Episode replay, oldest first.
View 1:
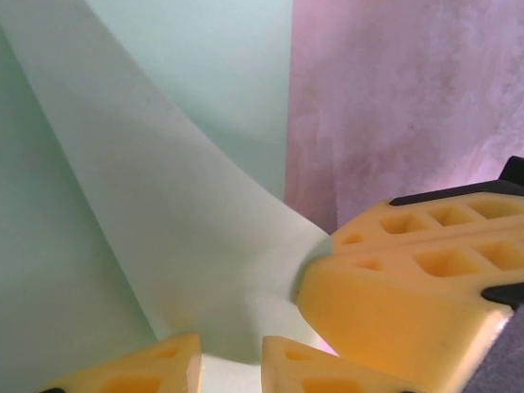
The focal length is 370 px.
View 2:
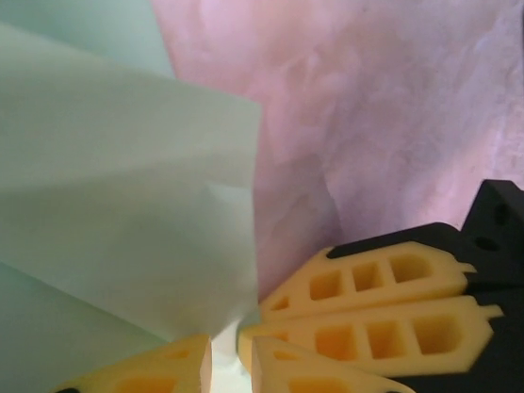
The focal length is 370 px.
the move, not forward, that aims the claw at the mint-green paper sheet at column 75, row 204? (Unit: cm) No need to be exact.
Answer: 3 centimetres to the left, 4 centimetres up
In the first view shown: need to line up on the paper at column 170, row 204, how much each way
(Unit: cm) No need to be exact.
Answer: 1 centimetre to the left, 4 centimetres up
